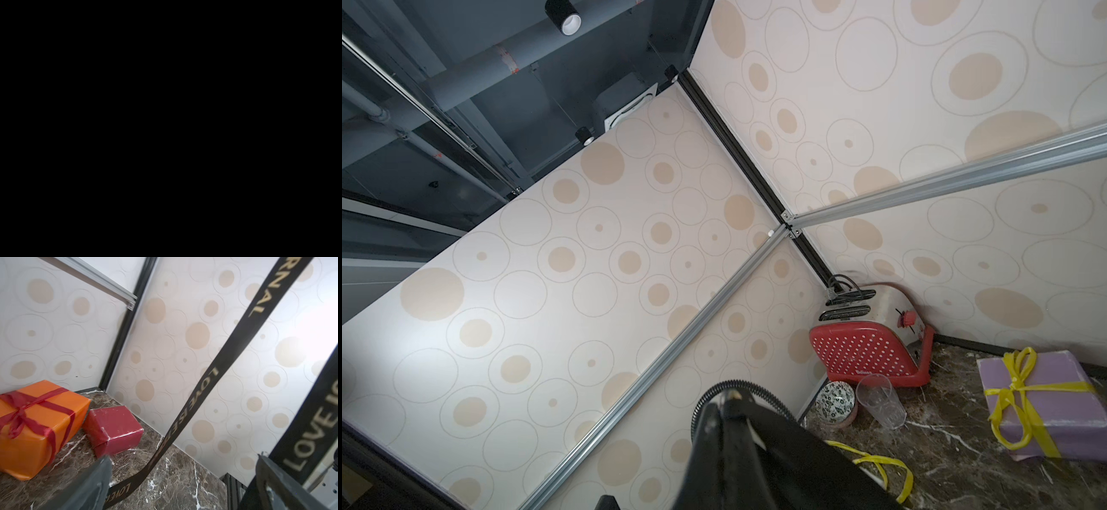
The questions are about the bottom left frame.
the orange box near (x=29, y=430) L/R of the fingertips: Left.
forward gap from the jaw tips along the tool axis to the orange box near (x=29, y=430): 0.15 metres.
